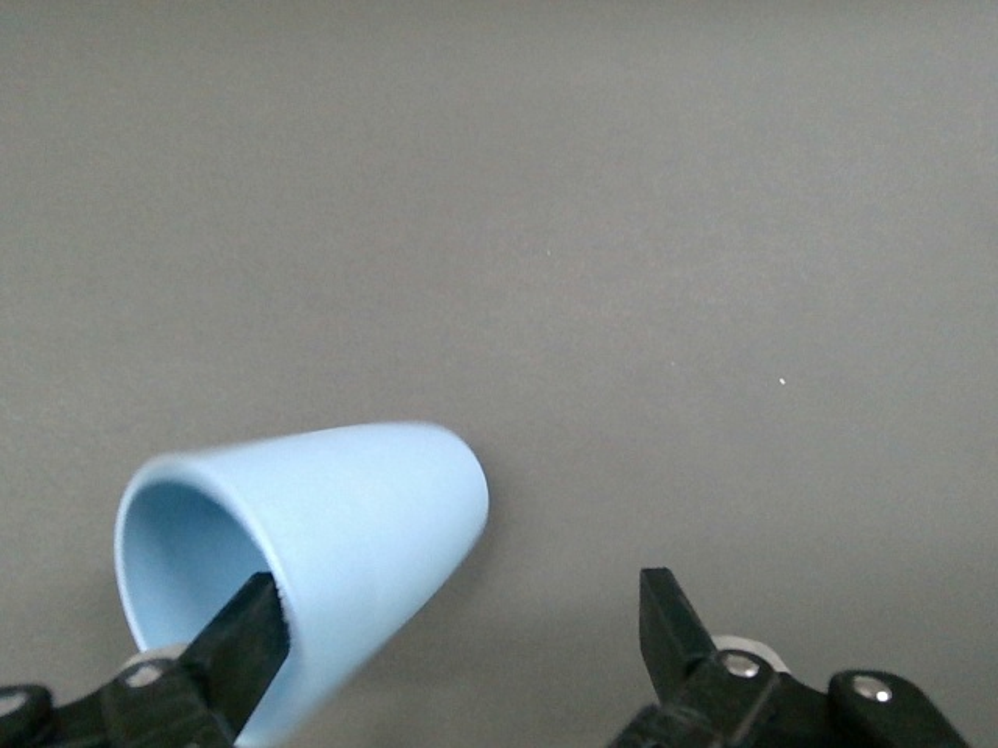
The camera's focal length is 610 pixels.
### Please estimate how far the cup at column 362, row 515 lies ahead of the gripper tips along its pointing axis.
approx. 1.0 cm

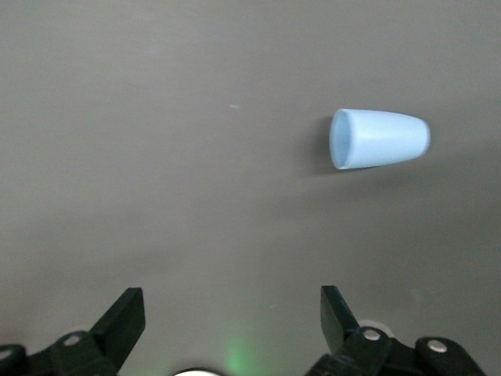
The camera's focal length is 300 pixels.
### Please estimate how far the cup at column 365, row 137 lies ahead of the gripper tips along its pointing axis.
approx. 20.3 cm

